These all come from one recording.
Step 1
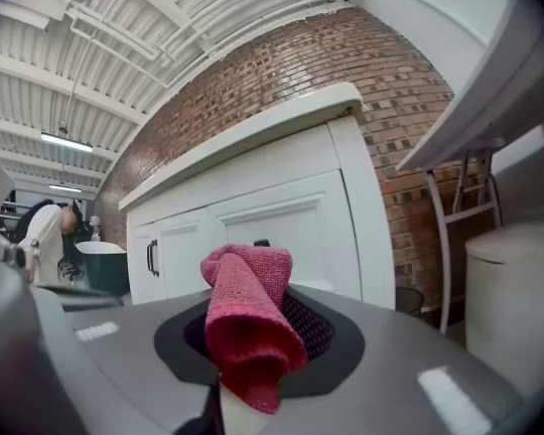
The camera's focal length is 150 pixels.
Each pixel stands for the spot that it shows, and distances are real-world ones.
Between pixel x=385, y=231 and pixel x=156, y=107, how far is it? 334.6 centimeters
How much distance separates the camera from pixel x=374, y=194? 20.5 centimeters
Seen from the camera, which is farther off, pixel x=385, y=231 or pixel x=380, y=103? Pixel x=380, y=103
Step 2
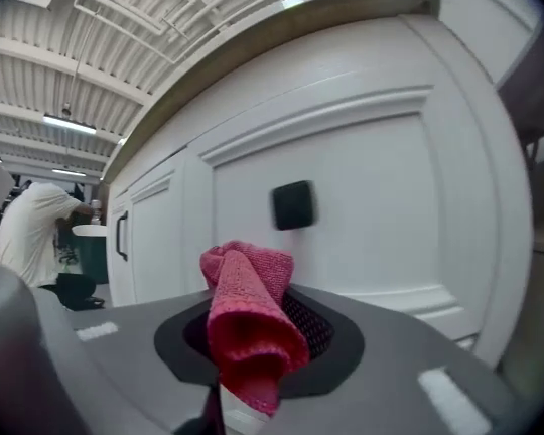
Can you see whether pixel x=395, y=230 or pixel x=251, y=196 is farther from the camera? Pixel x=251, y=196
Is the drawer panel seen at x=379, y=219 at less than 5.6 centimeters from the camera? No
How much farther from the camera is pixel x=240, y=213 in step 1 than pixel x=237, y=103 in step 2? 15.4 centimeters
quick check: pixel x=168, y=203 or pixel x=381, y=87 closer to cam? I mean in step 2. Pixel x=381, y=87
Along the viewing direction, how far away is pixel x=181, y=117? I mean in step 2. 20.3 centimeters
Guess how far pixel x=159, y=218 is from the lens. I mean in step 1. 45.2 centimeters
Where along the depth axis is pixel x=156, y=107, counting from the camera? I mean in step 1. 186.9 centimeters
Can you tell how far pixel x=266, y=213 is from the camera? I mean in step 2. 13.2 centimeters
